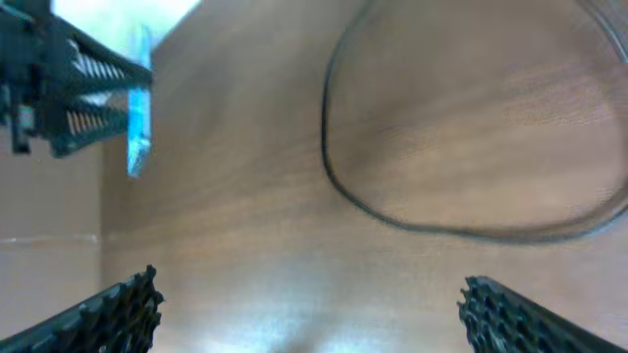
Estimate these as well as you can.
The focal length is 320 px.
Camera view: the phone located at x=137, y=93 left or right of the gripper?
Going by the photo, left.
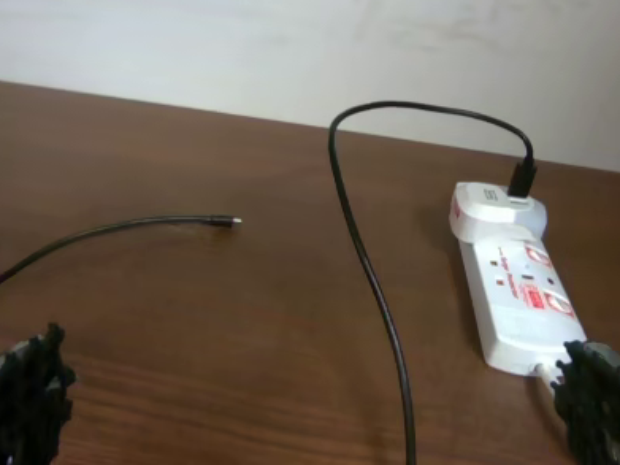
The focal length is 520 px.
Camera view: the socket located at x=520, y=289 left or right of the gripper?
Going by the photo, right.
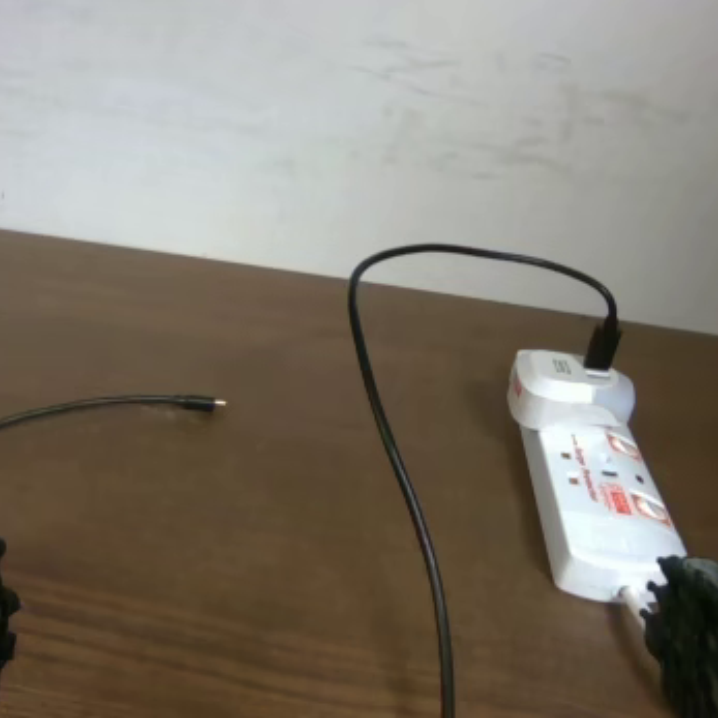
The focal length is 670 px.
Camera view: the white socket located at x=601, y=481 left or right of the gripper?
Going by the photo, right.
